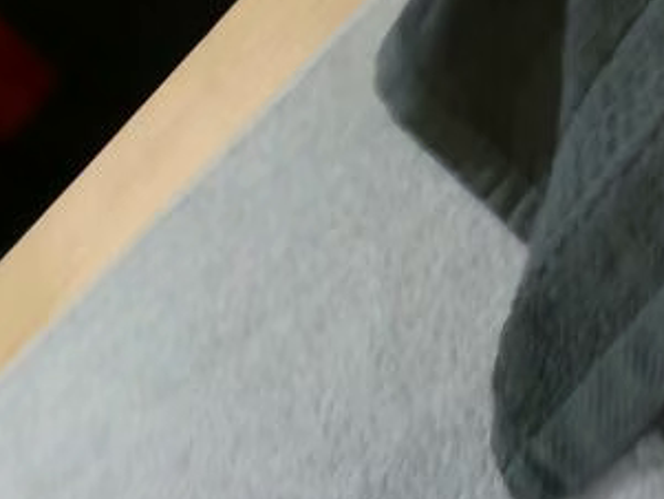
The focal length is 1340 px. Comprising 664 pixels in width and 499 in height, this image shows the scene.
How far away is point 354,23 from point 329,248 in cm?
7.5

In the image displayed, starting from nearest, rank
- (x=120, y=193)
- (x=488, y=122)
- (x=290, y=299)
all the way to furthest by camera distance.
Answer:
(x=488, y=122), (x=290, y=299), (x=120, y=193)

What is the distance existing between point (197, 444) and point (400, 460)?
0.319ft

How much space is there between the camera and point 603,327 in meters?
0.303

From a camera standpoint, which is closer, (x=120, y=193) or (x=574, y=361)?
(x=574, y=361)

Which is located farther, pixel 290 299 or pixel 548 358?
pixel 290 299

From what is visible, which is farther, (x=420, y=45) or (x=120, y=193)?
(x=120, y=193)

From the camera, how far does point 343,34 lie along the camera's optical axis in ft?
1.447

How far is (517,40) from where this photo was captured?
34.7 cm

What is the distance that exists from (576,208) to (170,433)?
0.630 ft

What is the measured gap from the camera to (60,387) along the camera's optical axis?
51.6 cm

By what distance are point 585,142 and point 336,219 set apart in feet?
0.394

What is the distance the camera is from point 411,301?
383 millimetres

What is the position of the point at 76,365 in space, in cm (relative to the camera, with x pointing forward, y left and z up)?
(51.3, 9.8, -4.4)

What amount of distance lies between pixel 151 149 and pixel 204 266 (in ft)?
0.225

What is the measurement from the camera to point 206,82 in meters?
0.496

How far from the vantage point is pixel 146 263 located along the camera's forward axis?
1.631ft

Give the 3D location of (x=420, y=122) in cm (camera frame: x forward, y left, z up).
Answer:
(36.4, -2.4, 3.4)

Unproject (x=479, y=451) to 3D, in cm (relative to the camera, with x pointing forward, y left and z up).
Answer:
(34.6, -3.8, -5.2)

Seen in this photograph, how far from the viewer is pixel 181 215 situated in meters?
0.488

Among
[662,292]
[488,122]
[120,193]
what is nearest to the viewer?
[662,292]

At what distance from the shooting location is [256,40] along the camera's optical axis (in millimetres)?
479
